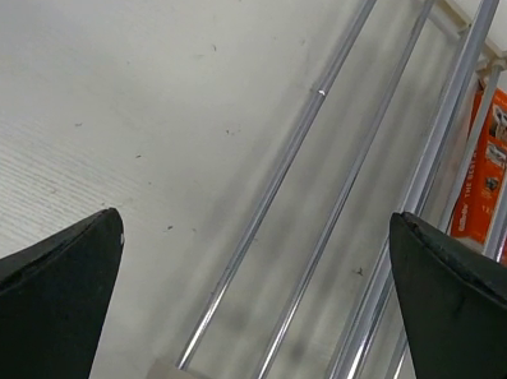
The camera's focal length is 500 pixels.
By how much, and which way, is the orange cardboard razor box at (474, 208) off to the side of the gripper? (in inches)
8.0 to the right
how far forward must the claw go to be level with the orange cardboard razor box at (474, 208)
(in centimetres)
20.4
